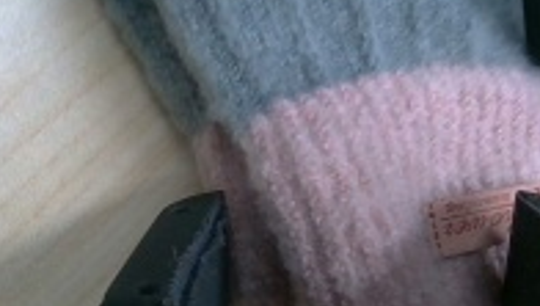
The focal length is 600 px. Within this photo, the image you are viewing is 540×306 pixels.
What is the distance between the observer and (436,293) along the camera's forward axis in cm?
10.7

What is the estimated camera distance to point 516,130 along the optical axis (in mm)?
121

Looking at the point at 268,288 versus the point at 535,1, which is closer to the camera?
the point at 268,288

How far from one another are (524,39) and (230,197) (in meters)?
0.08

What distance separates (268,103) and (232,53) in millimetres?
11

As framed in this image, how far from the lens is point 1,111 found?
106mm

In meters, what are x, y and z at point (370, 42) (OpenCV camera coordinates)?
(0.020, -0.022, 0.119)

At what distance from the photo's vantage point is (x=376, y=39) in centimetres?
11.9

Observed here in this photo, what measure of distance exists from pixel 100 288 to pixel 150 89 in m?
0.04

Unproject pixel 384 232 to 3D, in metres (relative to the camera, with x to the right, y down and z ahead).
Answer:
(0.021, 0.014, 0.106)

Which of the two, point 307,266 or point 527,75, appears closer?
point 307,266

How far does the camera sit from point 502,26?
0.13 metres

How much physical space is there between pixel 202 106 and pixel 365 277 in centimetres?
4.4

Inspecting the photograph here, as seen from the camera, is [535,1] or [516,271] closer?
[516,271]

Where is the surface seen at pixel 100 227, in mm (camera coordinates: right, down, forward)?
(-30, 13, 107)

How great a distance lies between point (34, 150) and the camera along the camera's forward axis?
106mm

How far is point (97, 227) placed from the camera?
10.7 centimetres

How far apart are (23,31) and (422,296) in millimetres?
86

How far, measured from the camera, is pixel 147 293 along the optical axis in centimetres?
6.8

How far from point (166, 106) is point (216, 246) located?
4.0 cm

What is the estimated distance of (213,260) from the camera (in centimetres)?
8.3
